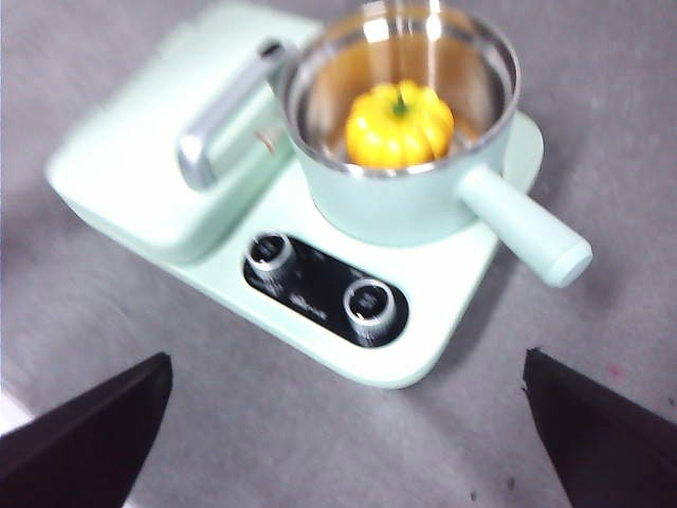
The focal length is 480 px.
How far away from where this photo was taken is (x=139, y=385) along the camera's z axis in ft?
0.347

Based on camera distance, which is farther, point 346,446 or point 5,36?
point 5,36

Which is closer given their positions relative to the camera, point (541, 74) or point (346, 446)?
point (346, 446)

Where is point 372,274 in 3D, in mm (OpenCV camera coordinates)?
(18, 16, 339)

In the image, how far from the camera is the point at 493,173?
0.297 metres

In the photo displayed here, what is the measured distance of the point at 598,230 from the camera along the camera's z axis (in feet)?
1.296

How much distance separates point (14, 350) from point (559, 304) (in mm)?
456

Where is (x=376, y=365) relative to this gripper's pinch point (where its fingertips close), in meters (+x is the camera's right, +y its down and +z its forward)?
(0.018, 0.043, 0.183)

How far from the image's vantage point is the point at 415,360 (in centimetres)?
30.4

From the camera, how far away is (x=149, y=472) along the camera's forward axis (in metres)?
0.345

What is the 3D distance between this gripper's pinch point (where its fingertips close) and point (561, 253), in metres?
0.176

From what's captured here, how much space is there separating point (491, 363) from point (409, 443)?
0.274ft

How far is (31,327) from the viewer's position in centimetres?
42.4

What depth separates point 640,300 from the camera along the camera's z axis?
36.0 cm

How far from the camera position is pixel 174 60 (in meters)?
0.444

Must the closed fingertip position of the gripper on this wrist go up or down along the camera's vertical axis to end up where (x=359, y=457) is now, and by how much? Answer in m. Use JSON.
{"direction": "down", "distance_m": 0.112}

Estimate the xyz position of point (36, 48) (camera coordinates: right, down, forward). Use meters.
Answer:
(-0.425, -0.280, 0.652)

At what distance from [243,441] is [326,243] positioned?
0.156 m

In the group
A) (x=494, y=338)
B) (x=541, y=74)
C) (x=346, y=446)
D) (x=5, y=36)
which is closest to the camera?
(x=346, y=446)

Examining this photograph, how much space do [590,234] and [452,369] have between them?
0.165 meters

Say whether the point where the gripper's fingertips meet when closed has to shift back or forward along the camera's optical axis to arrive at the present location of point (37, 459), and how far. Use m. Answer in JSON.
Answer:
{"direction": "back", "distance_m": 0.046}

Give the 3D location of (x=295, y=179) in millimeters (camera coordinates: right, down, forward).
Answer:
(-43, -61, 394)

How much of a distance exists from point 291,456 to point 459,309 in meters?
0.157

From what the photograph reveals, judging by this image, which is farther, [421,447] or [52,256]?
[52,256]

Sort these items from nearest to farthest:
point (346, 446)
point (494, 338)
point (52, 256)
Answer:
point (346, 446), point (494, 338), point (52, 256)

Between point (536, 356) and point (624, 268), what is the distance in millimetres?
307

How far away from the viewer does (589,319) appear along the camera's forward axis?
359 millimetres
